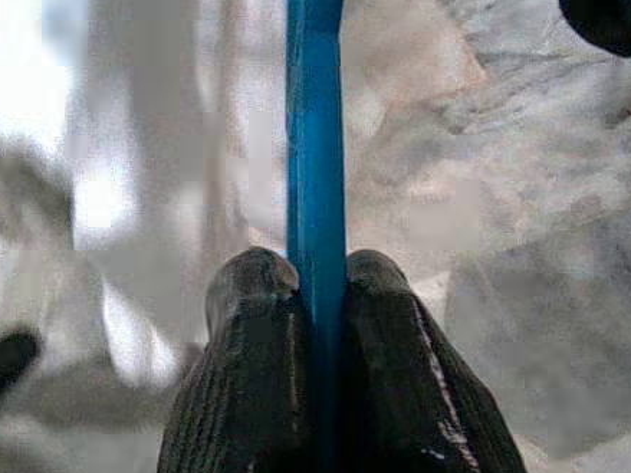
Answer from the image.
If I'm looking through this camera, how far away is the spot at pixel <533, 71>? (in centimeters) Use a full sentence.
The depth of the spot at pixel <533, 71> is 105.3 centimeters.
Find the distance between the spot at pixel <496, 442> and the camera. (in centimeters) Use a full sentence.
The depth of the spot at pixel <496, 442> is 6.2 centimeters.
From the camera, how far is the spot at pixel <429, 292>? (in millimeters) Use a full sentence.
Measured from the camera, the spot at pixel <429, 292> is 851 millimeters away.
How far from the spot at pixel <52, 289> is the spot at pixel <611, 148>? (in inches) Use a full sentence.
Measured in 3D, the distance from the spot at pixel <611, 148> to the spot at pixel <52, 289> is 35.6 inches.
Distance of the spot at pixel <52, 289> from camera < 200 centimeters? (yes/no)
Yes
